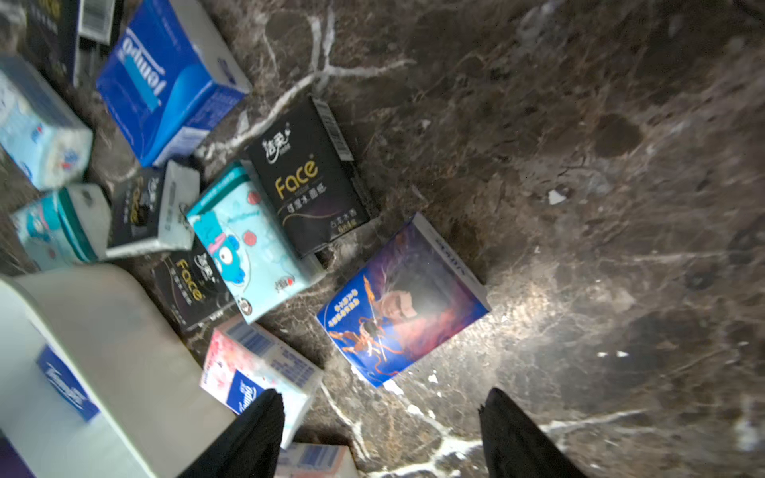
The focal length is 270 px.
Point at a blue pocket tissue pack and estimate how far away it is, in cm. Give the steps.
Position in the image: (232, 218)
Edge pixels: (215, 183), (287, 299)
Span in pixels = sqrt((287 - 215)^2 + (299 - 183)^2) = 137 px
Actual span: about 7.2 cm
Distance from the camera = focal length * actual span / span in pixels = 270 * 7.2 / 137 = 14.2 cm
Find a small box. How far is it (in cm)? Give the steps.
Position in the image: (251, 362)
Edge pixels: (211, 341), (306, 412)
Span in pixels = sqrt((306 - 211)^2 + (412 - 341)^2) = 119 px
Actual span: about 7.5 cm
Distance from the camera = focal length * actual span / span in pixels = 270 * 7.5 / 119 = 17.0 cm
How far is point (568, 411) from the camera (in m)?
0.145
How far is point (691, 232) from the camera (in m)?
0.113
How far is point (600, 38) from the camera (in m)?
0.107
